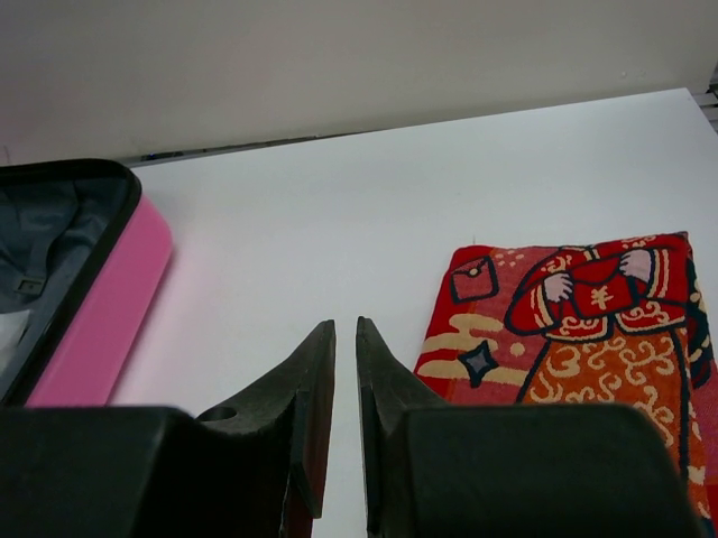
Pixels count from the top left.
farther from camera (point 85,21 vs the cloth @ 582,337): point 85,21
camera depth of point 536,326 (meters): 0.351
depth of point 20,110 (meters): 0.650
point 399,68 camera depth (meters): 0.553
